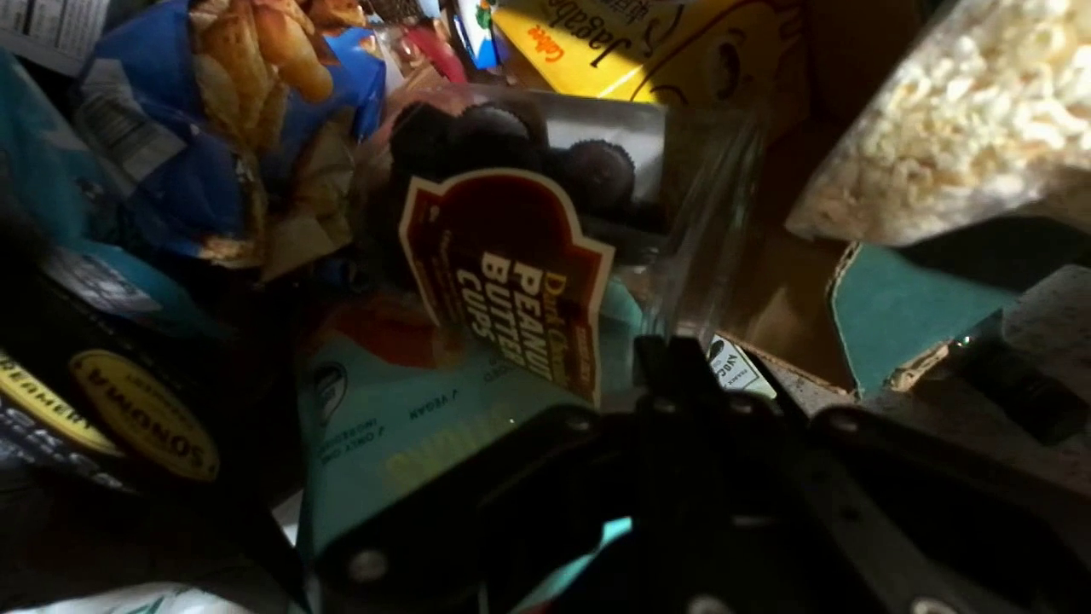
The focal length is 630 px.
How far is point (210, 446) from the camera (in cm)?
27.4
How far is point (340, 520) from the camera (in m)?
0.302
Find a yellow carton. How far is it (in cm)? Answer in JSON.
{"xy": [706, 52], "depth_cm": 28.4}
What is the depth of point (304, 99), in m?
0.288
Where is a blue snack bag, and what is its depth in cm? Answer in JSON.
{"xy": [228, 109], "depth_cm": 26.2}
